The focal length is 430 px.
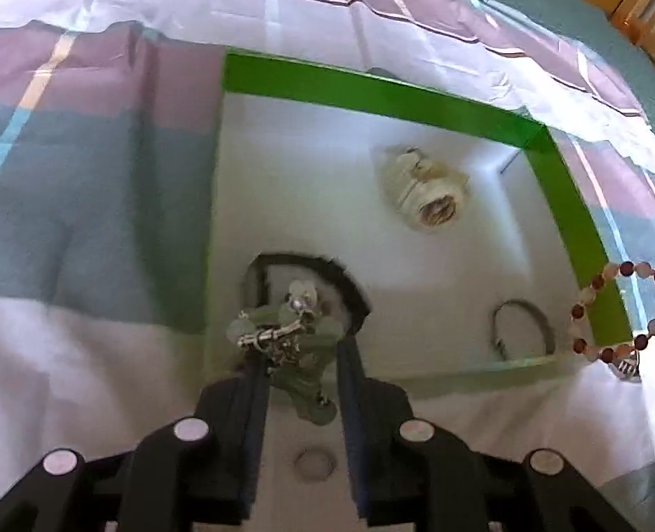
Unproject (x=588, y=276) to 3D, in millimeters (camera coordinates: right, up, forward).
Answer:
(202, -11, 290)

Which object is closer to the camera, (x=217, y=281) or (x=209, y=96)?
(x=217, y=281)

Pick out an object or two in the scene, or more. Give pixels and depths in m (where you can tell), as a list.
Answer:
- cream watch (424, 194): 0.294 m
- green-walled box (371, 93): 0.292 m
- small ring (315, 464)
- dark ring-shaped band (522, 327)

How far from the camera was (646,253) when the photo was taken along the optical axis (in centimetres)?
43.3

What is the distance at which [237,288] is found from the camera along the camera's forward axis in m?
0.25

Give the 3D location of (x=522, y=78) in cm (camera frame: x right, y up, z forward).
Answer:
(28.5, 26.3, 53.1)

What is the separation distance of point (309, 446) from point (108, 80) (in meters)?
0.31

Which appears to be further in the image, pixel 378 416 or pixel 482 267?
pixel 482 267

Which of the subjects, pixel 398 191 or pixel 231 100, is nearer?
pixel 231 100

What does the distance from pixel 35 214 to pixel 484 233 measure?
1.112ft

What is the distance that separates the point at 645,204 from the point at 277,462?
1.885 ft

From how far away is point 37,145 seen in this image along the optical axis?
0.823ft

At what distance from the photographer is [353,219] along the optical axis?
1.006 feet

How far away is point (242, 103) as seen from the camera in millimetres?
286

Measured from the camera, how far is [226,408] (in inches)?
3.49

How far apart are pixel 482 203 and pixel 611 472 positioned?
26.6 centimetres

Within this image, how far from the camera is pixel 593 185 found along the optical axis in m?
0.45

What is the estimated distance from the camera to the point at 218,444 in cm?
7.7
